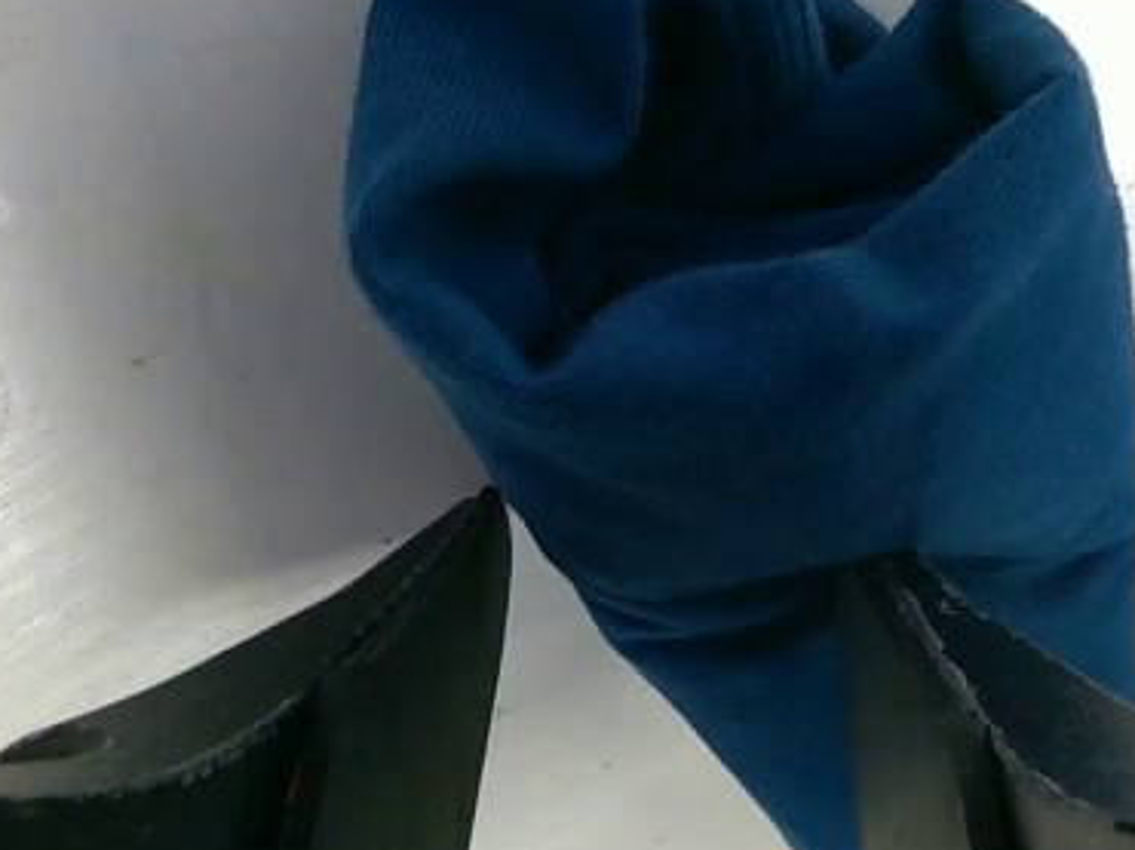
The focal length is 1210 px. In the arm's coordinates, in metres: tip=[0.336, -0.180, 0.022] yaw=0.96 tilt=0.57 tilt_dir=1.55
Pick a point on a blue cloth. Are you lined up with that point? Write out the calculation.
Blue cloth: pixel (753, 271)
Going straight down, the gripper lands at: (668, 531)
Gap right in the picture: about 0.004 m
Gap up in the picture: about 0.042 m
Picture right, in the arm's axes = (cos(yaw), sin(yaw)) = (cos(0.96), sin(0.96)) = (0.574, 0.819)
Picture up, in the arm's axes = (-sin(yaw), cos(yaw)) = (-0.819, 0.574)
Move = gap right * picture right + gap up * picture up = 0.004 * (0.574, 0.819) + 0.042 * (-0.819, 0.574) = (-0.032, 0.027) m
Goal = tip + move = (0.336, -0.180) + (-0.032, 0.027) = (0.304, -0.153) m
Length of the move = sqrt((-0.032)^2 + 0.027^2) = 0.042 m
Lined up (within 0.02 m)? 0.042 >= 0.02, so no
